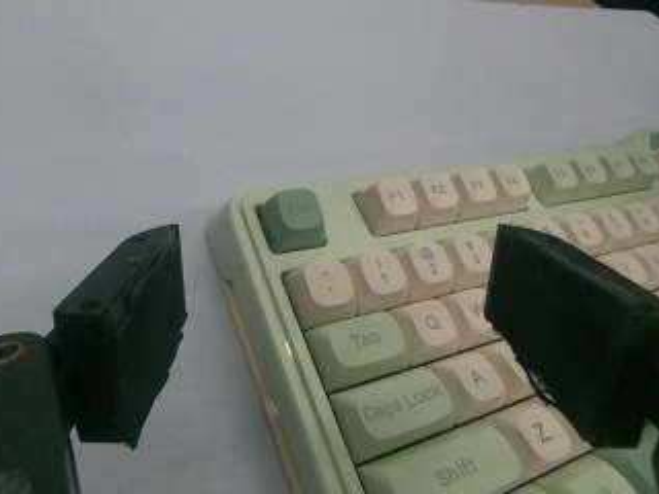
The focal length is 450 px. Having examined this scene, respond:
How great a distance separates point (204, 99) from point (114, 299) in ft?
0.614

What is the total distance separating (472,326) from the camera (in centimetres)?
14.1

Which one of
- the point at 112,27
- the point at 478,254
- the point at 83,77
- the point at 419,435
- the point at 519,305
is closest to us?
the point at 519,305

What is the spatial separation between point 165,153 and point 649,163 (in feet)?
0.741

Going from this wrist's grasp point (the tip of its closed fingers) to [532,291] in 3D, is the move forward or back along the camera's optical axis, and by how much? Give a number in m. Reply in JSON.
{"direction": "back", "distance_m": 0.021}

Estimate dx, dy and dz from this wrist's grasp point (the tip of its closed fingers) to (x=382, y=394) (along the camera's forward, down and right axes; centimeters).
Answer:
(0.7, 3.7, 1.4)

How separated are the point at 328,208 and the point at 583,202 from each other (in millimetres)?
119

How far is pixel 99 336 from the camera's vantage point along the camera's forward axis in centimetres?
6.2

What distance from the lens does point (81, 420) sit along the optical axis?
0.064 meters

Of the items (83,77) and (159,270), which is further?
(83,77)

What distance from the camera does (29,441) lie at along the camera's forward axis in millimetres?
46

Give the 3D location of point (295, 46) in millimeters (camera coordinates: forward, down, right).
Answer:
(287, -129, -22)

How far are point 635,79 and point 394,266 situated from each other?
0.378m

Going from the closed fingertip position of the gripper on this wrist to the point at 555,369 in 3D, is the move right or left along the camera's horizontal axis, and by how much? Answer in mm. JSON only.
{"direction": "right", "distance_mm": 41}

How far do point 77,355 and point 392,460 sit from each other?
8.1cm

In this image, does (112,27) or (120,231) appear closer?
(120,231)

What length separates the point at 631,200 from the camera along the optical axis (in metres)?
0.216

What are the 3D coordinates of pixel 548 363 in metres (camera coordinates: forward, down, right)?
(0.087, 0.022, 0.041)

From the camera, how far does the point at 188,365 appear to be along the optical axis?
0.459ft

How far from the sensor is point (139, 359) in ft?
0.230

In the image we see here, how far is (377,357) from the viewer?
12.4cm

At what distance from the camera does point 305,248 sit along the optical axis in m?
0.145

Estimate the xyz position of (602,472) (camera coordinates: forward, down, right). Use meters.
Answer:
(0.123, 0.059, 0.071)

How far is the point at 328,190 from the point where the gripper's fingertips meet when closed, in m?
0.057

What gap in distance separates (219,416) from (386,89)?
222mm

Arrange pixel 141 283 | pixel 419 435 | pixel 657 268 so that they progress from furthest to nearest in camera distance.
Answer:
pixel 657 268, pixel 419 435, pixel 141 283

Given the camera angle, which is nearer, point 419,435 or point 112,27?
point 419,435
